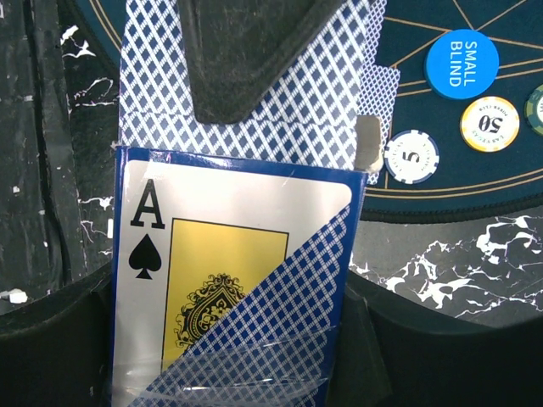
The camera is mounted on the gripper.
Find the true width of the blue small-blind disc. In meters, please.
0.051 m
